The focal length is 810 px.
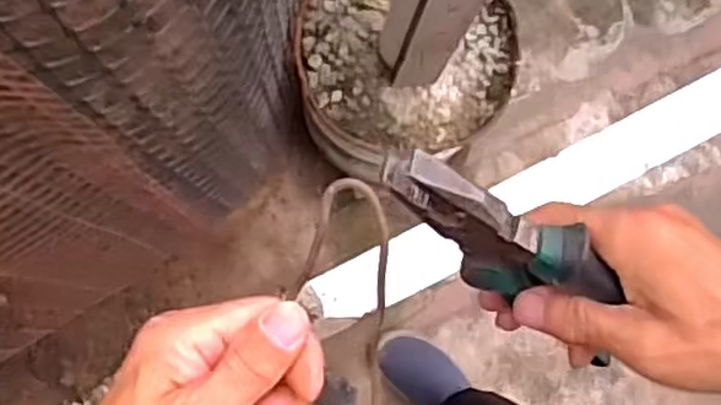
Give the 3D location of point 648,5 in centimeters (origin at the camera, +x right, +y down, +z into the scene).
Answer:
(51.0, -34.3, 144.9)

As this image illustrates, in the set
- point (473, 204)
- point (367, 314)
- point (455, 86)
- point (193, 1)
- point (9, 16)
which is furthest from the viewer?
point (367, 314)

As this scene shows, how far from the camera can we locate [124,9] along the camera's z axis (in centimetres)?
55.2

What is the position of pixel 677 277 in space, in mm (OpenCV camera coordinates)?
(124, 30, 308)

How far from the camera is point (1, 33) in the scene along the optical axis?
1.676ft

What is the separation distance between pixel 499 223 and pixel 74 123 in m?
0.453

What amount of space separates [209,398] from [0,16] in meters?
0.309

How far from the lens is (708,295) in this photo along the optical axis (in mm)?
303

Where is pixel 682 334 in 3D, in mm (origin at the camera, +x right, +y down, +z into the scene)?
(127, 52, 307)

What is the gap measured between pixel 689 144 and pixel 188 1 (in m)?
1.066

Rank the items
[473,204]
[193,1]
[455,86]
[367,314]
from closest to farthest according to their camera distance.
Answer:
[473,204]
[193,1]
[455,86]
[367,314]

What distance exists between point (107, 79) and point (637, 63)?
42.48 inches

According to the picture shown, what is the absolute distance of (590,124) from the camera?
1420 millimetres

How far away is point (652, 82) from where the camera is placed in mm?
1447

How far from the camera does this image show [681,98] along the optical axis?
1.436 m

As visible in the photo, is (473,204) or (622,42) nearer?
(473,204)

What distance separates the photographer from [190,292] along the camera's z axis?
1341 millimetres

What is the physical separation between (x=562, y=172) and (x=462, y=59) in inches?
17.26

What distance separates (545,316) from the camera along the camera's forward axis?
34.3 centimetres

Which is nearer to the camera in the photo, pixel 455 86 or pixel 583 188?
pixel 455 86

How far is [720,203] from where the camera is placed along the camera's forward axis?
4.563 ft

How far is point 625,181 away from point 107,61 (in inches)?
40.80

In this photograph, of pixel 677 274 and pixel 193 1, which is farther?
pixel 193 1
